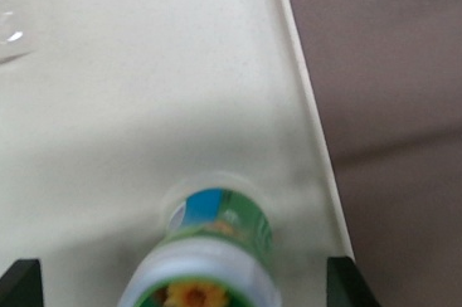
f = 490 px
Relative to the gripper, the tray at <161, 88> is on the left.
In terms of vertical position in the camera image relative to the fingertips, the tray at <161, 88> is further up.
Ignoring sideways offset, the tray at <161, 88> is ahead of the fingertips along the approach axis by 8.2 centimetres.
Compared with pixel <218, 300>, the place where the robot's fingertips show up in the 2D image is higher.
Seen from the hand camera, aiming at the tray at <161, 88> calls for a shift up.
